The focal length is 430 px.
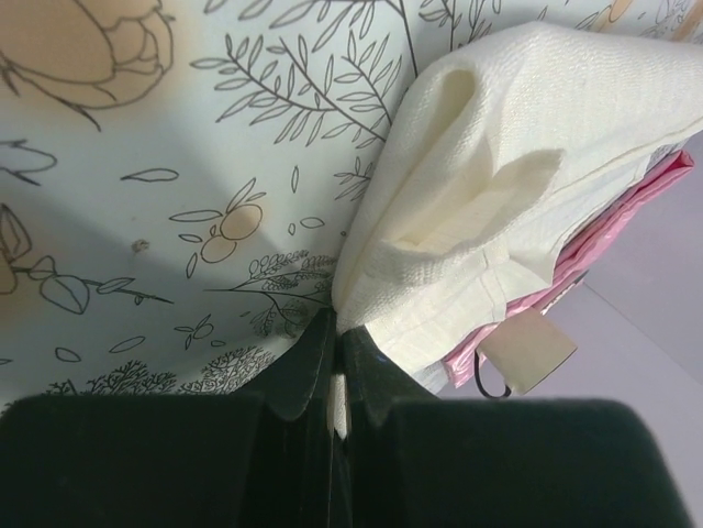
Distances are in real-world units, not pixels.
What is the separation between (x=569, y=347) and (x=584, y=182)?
351 millimetres

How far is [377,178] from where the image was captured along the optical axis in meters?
0.107

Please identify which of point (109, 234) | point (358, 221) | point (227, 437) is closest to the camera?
point (227, 437)

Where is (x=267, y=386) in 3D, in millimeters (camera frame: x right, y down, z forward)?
(-14, 22, 81)

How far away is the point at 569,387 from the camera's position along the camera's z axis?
0.906 meters

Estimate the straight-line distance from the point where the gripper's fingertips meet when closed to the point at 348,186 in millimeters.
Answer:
59

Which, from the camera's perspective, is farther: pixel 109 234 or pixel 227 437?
pixel 109 234

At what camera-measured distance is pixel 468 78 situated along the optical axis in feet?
0.305

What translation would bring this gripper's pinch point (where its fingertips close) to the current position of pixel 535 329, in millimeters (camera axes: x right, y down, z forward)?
(226, 53, 351)

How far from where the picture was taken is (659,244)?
672mm

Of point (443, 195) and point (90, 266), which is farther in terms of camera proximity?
point (443, 195)

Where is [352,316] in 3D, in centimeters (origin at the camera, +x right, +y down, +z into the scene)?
(0.3, 1.5, 13.0)

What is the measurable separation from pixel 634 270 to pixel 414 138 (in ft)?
2.783

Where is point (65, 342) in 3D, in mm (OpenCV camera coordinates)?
(-53, 14, 81)

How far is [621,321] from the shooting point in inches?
36.45

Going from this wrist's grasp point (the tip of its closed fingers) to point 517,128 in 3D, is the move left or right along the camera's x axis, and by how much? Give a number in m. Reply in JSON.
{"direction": "right", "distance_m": 0.051}

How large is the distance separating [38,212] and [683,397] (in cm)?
110.9

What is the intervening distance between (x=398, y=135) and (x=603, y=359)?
1002 millimetres

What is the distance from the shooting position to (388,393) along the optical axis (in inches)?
3.09

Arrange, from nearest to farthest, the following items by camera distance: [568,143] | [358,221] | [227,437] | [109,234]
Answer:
[227,437] < [109,234] < [358,221] < [568,143]

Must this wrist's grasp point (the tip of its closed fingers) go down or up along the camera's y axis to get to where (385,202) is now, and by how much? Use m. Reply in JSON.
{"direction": "up", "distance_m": 0.035}

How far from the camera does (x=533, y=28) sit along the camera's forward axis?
0.098 metres

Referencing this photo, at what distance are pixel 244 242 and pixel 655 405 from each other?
3.430ft

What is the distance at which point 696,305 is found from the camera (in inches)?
27.48

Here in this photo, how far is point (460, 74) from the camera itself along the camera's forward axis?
0.092m

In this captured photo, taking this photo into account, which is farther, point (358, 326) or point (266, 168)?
point (358, 326)
